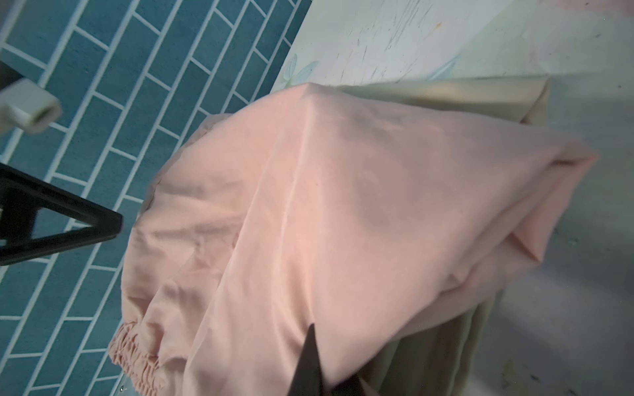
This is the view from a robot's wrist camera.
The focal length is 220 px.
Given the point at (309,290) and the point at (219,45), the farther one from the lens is the point at (219,45).
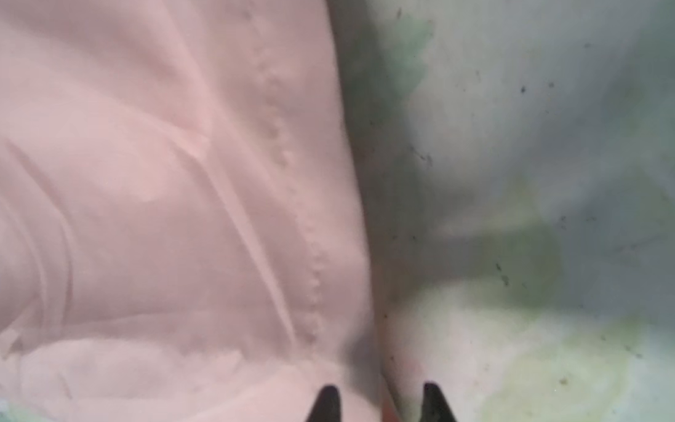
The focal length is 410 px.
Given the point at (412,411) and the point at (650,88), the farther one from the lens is the point at (412,411).
